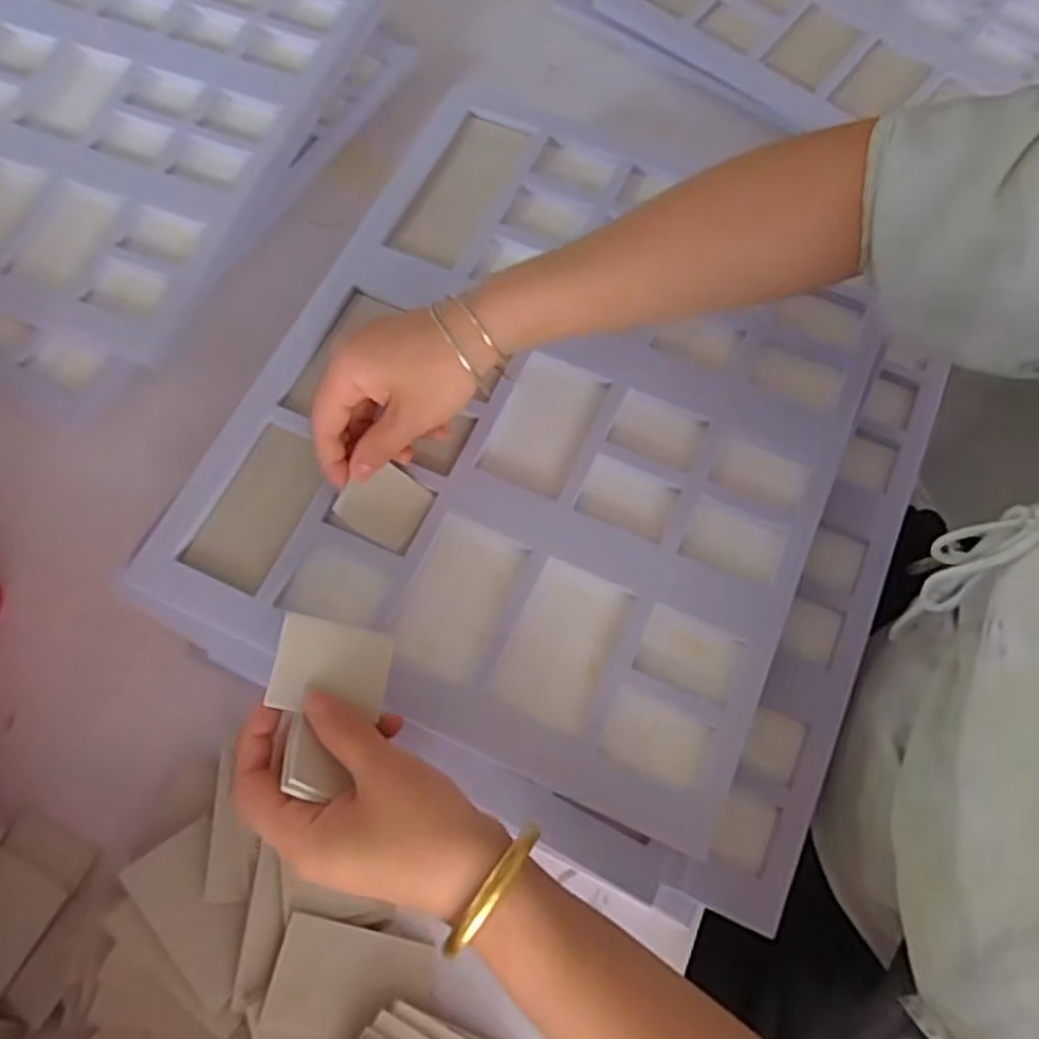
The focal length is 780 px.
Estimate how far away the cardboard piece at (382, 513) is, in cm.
45.0
